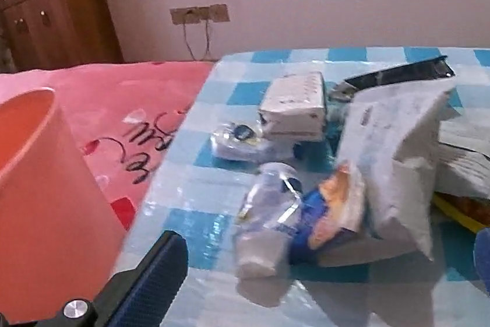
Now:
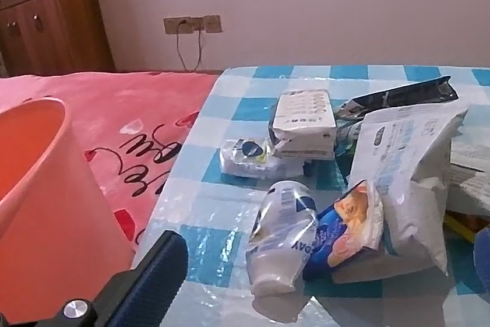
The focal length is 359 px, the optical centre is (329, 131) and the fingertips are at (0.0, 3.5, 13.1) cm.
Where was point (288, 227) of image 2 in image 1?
[272, 209]
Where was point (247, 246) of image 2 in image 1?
[234, 229]
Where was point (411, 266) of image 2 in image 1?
[395, 249]
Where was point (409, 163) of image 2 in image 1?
[392, 142]
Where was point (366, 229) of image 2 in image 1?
[345, 210]
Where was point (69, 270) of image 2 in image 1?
[58, 254]
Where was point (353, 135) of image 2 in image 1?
[344, 116]
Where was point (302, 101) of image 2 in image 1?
[293, 83]
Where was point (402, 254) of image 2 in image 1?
[384, 237]
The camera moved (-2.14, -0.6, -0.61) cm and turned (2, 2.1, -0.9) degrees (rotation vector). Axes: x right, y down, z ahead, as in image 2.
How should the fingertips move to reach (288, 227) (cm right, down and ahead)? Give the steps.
In image 1: (272, 209)
Lens distortion: small
Corrected for the turn = (272, 209) rotated by (-2, -2.1, 0.9) degrees = (257, 222)
Parallax in x = 257 - 288 = -31 px
Pixels from centre = 257 - 329 = -72 px
Depth = (focal length × move right - pixels from centre × move ahead) / parallax = (359 × (-2.14) - (-72) × (-0.61)) / (-31) = (-768.26 - 43.92) / (-31) = -812.18 / (-31) = 26.2 cm
Right of the camera ≈ -3.2 cm
Down from the camera ≈ 7.2 cm
Offset = (right, down, depth) - fingertips = (-3.2, 7.2, 26.2) - (0.0, 3.5, 13.1) = (-3.2, 3.7, 13.1) cm
Is that point where the fingertips would close? no
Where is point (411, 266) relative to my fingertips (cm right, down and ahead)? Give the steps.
In image 1: (395, 249)
Lens distortion: too large to triangulate
Depth ≈ 21.1 cm
Right of the camera ≈ 5.2 cm
Down from the camera ≈ 8.5 cm
Offset = (right, down, depth) - fingertips = (5.2, 8.5, 21.1) - (0.0, 3.5, 13.1) = (5.2, 5.0, 8.0) cm
Is that point where the fingertips would close? no
